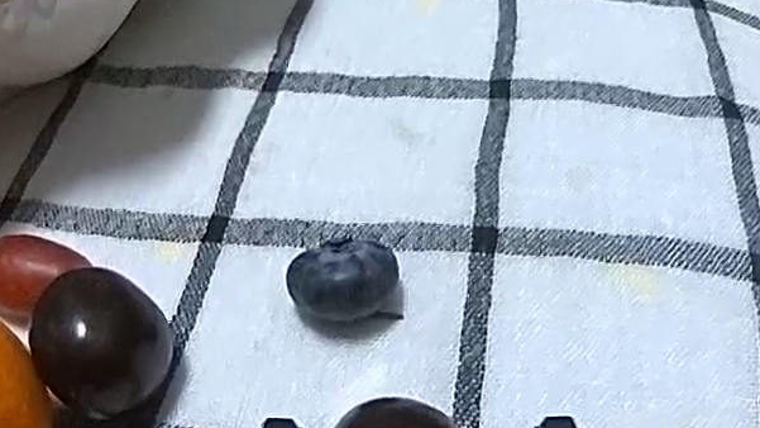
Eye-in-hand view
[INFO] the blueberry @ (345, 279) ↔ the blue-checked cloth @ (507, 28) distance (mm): 106
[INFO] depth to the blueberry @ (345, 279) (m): 0.15
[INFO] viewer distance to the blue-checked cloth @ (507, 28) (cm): 22
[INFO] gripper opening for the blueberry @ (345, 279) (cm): 2
